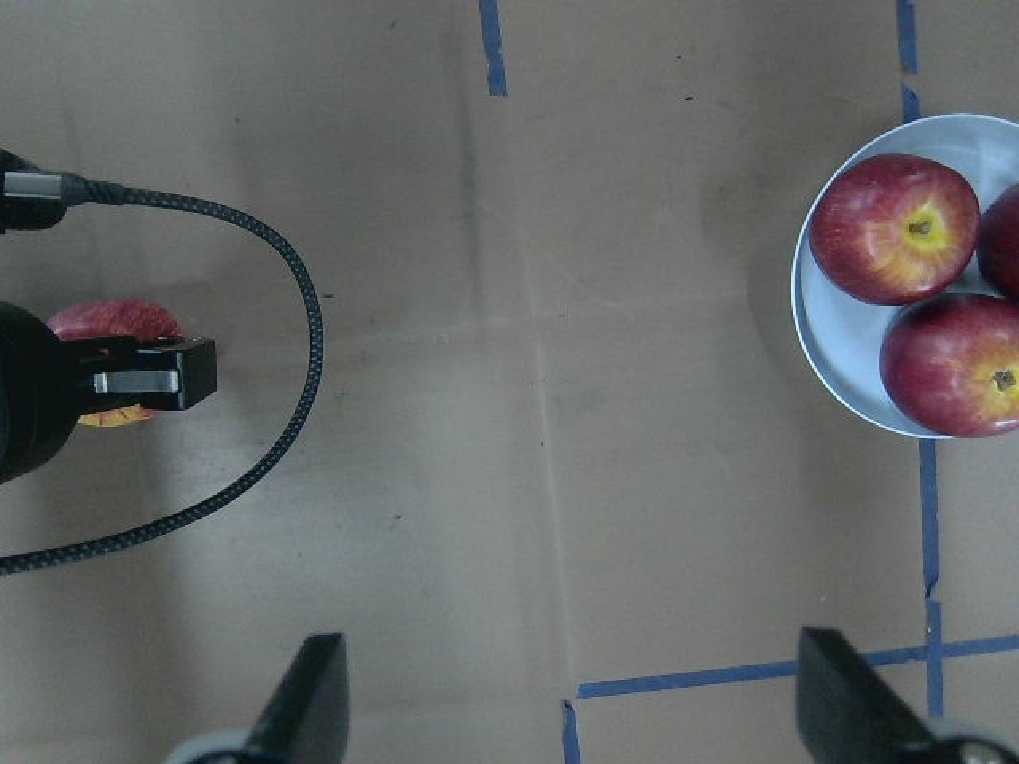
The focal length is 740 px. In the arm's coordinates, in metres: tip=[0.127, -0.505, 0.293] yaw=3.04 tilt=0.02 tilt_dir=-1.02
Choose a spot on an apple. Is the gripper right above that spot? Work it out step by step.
Apple: pixel (897, 222)
Spot straight below the gripper: (541, 442)
Error right in the image ~ 0.177 m
Error up in the image ~ 0.120 m
Image right, in the arm's axes = (cos(yaw), sin(yaw)) = (cos(3.04), sin(3.04)) = (-0.995, 0.101)
Image up, in the arm's axes = (-sin(yaw), cos(yaw)) = (-0.101, -0.995)
Move = error right * image right + error up * image up = 0.177 * (-0.995, 0.101) + 0.120 * (-0.101, -0.995) = (-0.188, -0.102) m
New position = tip + move = (0.127, -0.505) + (-0.188, -0.102) = (-0.061, -0.607) m
Distance to move = sqrt((-0.188)**2 + (-0.102)**2) = 0.214 m
Lined up (within 0.02 m)? 0.214 >= 0.02, so no
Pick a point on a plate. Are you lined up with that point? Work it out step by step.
Plate: pixel (839, 330)
Spot straight below the gripper: (541, 442)
Error right in the image ~ 0.177 m
Error up in the image ~ 0.065 m
Image right, in the arm's axes = (cos(yaw), sin(yaw)) = (cos(3.04), sin(3.04)) = (-0.995, 0.101)
Image up, in the arm's axes = (-sin(yaw), cos(yaw)) = (-0.101, -0.995)
Move = error right * image right + error up * image up = 0.177 * (-0.995, 0.101) + 0.065 * (-0.101, -0.995) = (-0.183, -0.047) m
New position = tip + move = (0.127, -0.505) + (-0.183, -0.047) = (-0.056, -0.552) m
Distance to move = sqrt((-0.183)**2 + (-0.047)**2) = 0.189 m
Lined up (within 0.02 m)? 0.189 >= 0.02, so no
